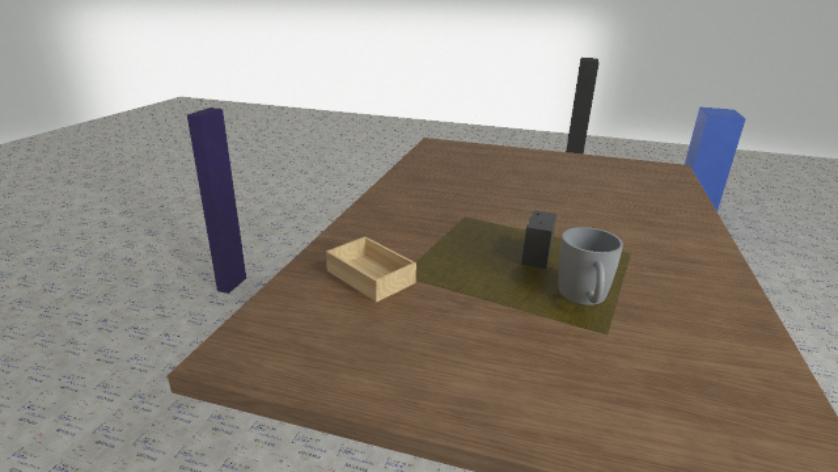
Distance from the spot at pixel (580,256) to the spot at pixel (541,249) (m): 0.112 m
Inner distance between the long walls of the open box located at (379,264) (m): 0.068 m
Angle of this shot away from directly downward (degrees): 64°
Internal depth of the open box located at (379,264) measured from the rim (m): 0.030 m
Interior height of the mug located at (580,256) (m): 0.082 m
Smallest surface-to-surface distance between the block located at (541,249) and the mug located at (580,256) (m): 0.035 m
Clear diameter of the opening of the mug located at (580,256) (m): 0.074 m
